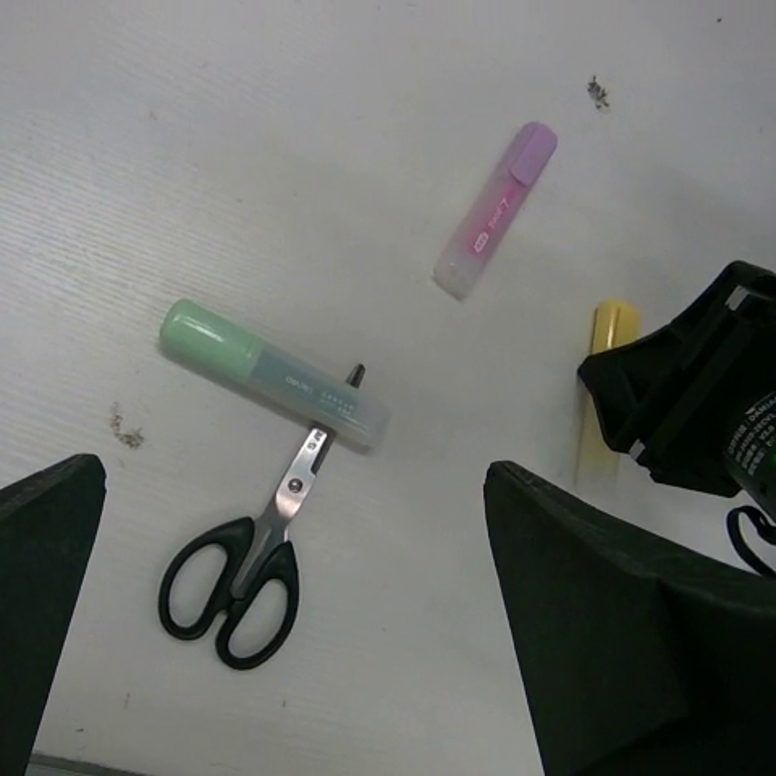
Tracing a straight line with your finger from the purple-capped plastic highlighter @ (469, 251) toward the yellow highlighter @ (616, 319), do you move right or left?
Right.
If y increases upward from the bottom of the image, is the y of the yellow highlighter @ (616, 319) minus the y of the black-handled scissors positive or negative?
Positive.
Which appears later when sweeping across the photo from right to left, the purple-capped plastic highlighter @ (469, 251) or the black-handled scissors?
The black-handled scissors.
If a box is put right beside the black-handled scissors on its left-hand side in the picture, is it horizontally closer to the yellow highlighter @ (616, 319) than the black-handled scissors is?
No.
